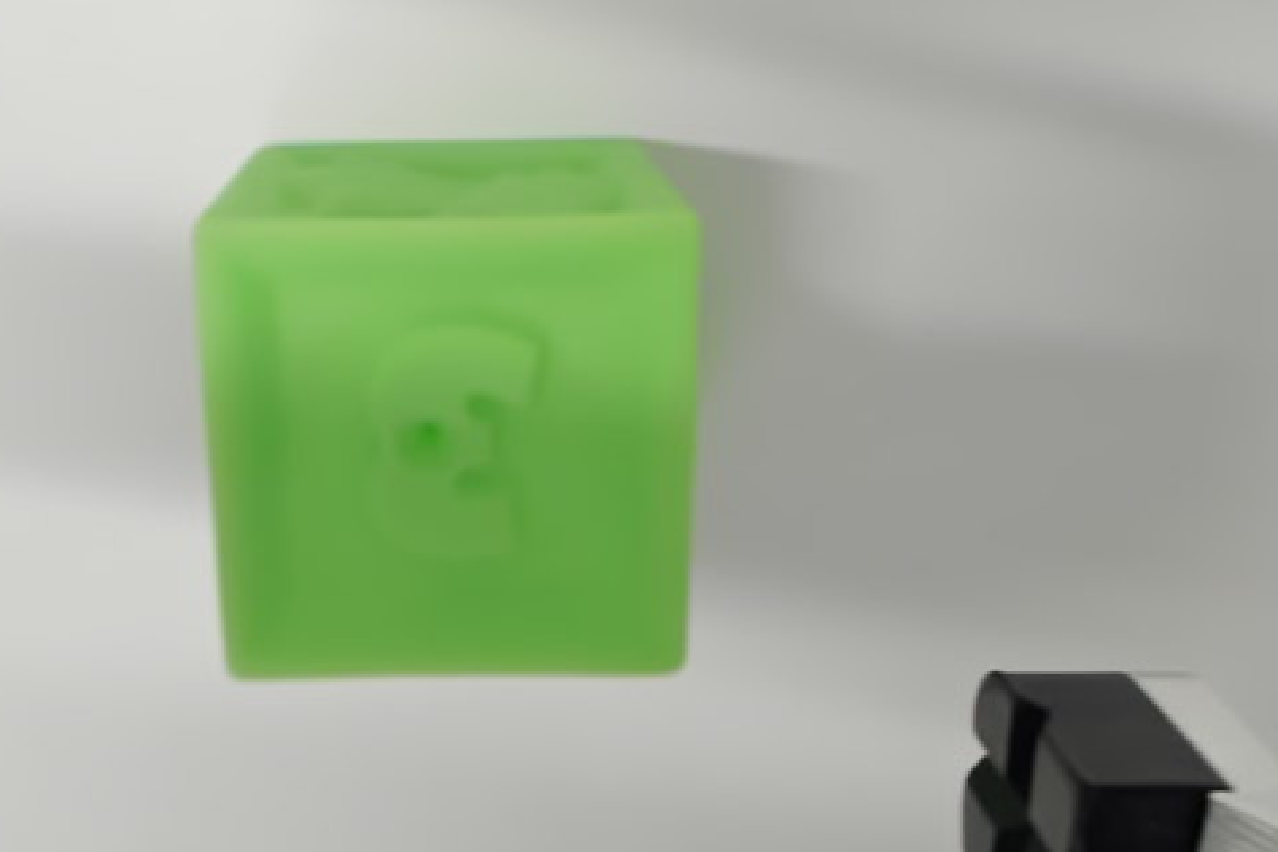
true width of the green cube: 0.052 metres
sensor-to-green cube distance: 0.145 metres
